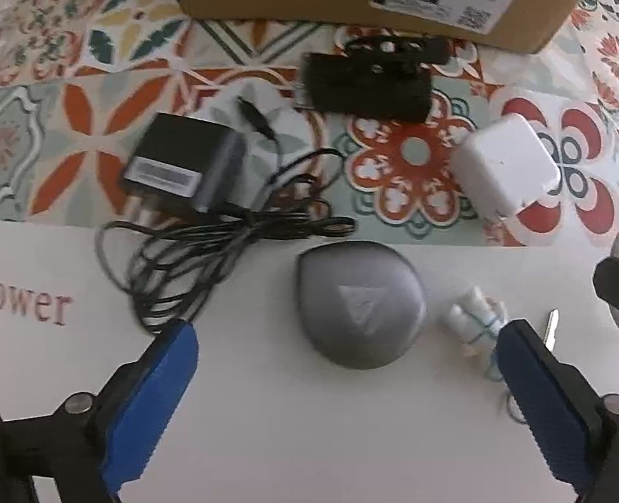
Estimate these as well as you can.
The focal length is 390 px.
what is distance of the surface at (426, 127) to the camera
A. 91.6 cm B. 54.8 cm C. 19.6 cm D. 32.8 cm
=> C
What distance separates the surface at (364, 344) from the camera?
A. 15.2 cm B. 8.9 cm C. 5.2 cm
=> A
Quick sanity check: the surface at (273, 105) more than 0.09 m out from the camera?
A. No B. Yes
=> B
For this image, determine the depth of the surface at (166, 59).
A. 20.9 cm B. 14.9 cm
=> A
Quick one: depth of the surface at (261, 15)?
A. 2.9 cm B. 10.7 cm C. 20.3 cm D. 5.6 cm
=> C
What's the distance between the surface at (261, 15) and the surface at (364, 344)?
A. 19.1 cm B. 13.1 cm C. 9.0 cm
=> A
